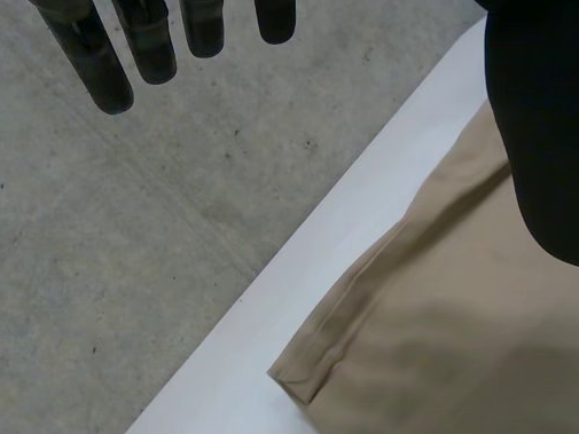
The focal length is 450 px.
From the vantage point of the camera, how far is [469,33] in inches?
32.89

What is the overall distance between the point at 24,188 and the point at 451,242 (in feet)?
1.627

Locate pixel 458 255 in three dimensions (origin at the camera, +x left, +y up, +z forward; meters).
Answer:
(-0.118, -0.027, 0.316)

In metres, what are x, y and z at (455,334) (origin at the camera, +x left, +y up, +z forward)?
(-0.096, -0.068, 0.260)

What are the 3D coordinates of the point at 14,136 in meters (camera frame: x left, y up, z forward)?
(0.338, 0.099, 0.547)

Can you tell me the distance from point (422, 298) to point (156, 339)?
0.407 m

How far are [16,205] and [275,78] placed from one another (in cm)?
40.3

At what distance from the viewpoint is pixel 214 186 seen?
64.6 centimetres

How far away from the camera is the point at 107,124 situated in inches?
23.35

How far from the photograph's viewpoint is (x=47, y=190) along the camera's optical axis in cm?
55.7

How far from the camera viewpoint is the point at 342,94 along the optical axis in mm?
748

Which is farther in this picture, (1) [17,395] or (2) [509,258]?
(1) [17,395]

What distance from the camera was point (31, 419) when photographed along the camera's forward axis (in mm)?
529

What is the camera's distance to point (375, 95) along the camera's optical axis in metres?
0.776

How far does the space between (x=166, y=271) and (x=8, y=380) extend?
0.712 feet

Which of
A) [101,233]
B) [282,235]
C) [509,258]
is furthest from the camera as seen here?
[282,235]

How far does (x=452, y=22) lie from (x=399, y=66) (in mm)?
177

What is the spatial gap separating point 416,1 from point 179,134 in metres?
0.530

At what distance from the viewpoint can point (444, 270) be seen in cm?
31.3

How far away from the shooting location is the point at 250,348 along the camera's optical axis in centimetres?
47.4

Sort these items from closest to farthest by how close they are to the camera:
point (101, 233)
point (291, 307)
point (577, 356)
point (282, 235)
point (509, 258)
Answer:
point (577, 356) → point (509, 258) → point (291, 307) → point (101, 233) → point (282, 235)

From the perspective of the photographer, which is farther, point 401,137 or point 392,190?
point 401,137

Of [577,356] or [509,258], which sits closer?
[577,356]
